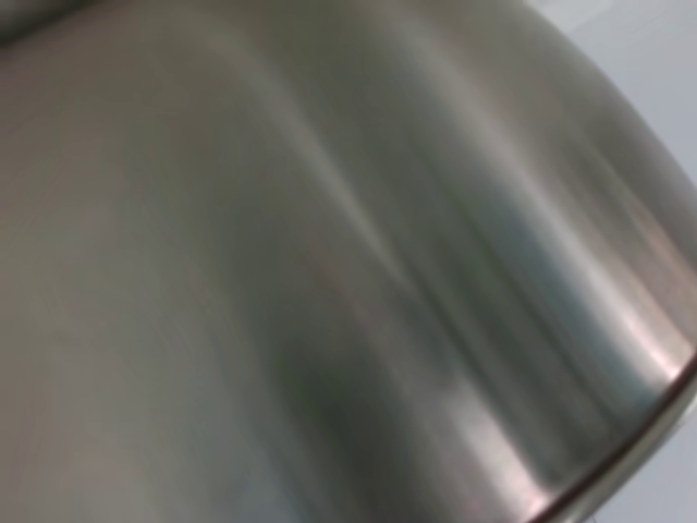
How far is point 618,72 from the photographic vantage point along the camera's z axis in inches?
26.72

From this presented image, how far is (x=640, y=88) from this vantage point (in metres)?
0.67

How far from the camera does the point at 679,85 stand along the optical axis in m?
0.65

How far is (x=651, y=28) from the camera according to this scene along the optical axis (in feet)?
2.14

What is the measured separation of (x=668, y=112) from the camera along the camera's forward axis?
26.12 inches

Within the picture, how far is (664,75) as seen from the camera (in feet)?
2.15
